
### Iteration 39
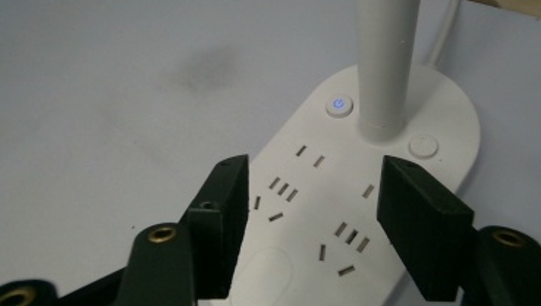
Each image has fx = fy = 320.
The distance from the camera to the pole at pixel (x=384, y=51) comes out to 116 millimetres.

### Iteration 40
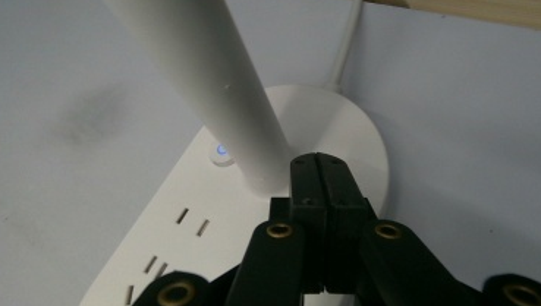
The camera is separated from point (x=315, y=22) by 223 millimetres.
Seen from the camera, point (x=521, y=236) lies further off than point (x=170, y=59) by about 58 millimetres.

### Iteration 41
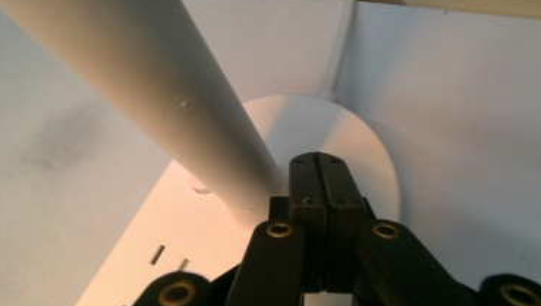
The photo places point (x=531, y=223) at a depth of 117 millimetres.
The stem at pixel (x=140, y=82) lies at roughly 55 millimetres from the camera.
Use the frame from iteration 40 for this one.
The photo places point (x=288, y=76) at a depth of 207 millimetres.

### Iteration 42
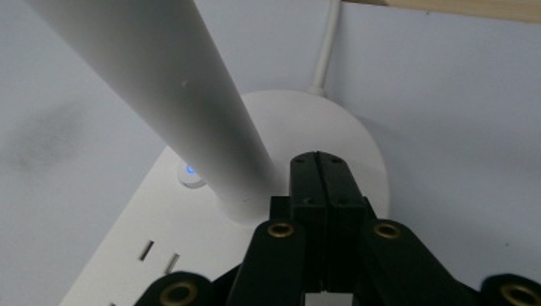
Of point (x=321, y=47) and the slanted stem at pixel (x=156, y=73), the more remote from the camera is point (x=321, y=47).
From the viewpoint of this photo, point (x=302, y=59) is 192 millimetres away.
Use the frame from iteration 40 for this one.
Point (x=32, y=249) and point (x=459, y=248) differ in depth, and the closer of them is point (x=459, y=248).
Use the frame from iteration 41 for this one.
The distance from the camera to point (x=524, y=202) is 121 millimetres.
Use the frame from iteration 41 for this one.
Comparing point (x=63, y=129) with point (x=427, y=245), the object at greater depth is point (x=63, y=129).
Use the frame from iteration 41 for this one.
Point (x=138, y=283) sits 121 millimetres from the camera.
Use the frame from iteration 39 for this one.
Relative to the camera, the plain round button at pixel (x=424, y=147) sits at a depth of 160 millimetres.
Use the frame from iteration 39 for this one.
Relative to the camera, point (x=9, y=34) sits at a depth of 413 millimetres.
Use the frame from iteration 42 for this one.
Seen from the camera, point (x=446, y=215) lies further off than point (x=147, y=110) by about 63 millimetres.
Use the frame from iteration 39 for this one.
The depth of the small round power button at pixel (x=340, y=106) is 185 millimetres.
